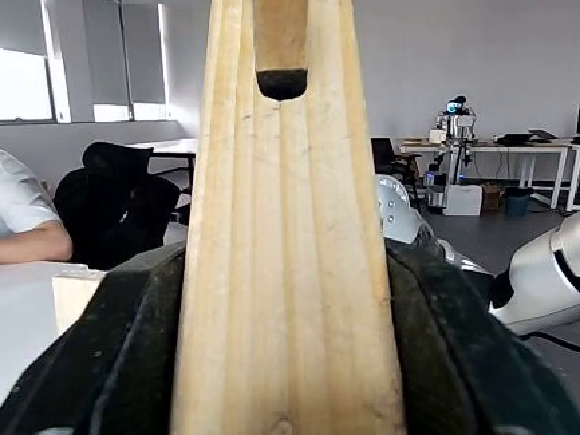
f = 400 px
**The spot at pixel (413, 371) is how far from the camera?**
6.3 cm.

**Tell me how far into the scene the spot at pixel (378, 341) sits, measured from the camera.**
6.7 cm.

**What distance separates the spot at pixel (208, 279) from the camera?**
7.1 cm.

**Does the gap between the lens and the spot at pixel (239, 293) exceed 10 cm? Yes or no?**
No.

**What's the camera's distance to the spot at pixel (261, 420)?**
6.1 cm.

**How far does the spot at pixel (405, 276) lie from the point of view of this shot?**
7.0 cm.

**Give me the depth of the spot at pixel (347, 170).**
7.9 cm.

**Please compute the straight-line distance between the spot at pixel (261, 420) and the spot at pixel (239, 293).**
2.0 cm.

